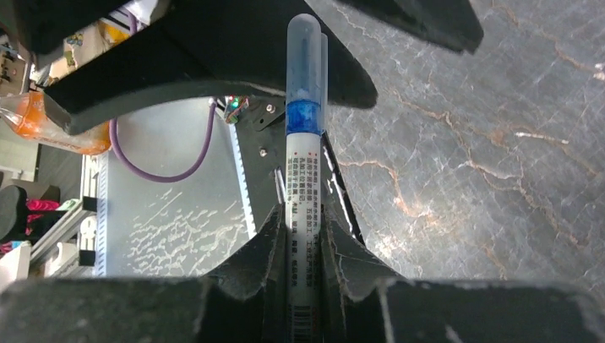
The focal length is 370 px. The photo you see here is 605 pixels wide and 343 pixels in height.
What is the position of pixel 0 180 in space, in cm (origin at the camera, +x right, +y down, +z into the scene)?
(-350.6, 10.2, 426.7)

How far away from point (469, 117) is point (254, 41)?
21.9cm

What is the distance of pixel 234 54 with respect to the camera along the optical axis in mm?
127

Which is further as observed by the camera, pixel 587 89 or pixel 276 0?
pixel 587 89

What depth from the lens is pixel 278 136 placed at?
0.422m

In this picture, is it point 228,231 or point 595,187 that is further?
point 228,231

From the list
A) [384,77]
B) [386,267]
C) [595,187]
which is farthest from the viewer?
[384,77]

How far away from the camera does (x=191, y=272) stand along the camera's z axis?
1.523 ft

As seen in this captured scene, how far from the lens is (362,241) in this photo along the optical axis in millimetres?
325

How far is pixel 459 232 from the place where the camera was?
0.274 meters

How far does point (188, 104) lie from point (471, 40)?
520mm

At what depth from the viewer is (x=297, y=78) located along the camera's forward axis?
0.122 m

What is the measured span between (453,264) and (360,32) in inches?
9.98

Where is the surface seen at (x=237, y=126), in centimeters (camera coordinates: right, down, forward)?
(-8.4, -5.9, 47.8)

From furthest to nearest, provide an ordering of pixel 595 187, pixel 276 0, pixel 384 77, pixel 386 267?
pixel 384 77 > pixel 595 187 > pixel 276 0 > pixel 386 267

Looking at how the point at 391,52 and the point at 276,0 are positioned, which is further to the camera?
the point at 391,52

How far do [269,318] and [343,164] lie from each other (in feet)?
0.978

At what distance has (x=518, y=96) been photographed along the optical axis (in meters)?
0.271

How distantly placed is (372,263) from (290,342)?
38 millimetres

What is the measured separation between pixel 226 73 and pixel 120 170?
0.628 m

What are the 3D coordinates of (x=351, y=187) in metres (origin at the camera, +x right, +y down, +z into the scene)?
(0.046, 0.016, 0.346)

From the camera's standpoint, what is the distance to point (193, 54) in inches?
4.70

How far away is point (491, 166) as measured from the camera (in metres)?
0.271
